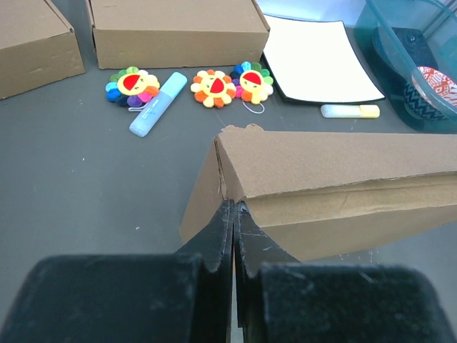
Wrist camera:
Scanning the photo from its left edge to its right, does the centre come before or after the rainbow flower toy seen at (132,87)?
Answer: after
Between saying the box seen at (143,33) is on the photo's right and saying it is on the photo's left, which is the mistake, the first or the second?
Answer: the first
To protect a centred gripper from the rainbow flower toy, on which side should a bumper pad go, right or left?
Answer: left
